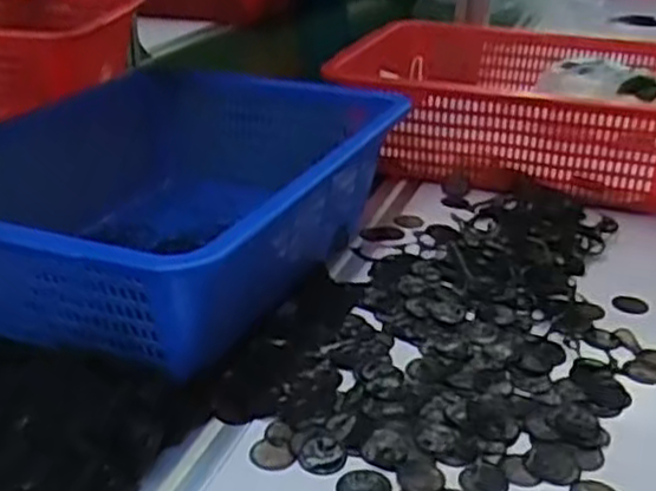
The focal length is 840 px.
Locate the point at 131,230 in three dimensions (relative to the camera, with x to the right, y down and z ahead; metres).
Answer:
(-0.181, -0.014, 0.773)

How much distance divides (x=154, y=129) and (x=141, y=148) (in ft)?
0.077

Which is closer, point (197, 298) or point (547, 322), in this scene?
point (197, 298)

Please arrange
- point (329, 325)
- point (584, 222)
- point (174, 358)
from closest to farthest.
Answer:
point (174, 358), point (329, 325), point (584, 222)

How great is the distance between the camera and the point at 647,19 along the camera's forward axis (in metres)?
1.719

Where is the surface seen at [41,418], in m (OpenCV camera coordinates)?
(-0.171, 0.103, 0.499)

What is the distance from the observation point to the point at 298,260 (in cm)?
67.7

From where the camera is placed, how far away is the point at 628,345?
61.5 centimetres

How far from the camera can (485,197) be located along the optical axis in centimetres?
83.6

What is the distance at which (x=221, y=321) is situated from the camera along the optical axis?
1.882 feet

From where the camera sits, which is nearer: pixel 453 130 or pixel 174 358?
pixel 174 358

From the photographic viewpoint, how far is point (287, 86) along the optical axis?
31.92 inches

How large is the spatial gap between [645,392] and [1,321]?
0.446 m

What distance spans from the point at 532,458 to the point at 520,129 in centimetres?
39.1

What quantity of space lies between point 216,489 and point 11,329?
0.691 ft

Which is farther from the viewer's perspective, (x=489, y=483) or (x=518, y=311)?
(x=518, y=311)

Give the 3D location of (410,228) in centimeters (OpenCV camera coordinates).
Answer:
(7.6, -1.6, 77.6)

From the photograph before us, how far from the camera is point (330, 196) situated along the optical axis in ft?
2.453

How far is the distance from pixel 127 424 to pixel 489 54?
2.277ft

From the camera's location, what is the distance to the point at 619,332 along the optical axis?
631 mm

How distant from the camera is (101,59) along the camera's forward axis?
1118 mm

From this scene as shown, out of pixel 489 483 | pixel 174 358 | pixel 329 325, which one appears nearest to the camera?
pixel 489 483

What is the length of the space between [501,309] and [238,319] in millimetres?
204
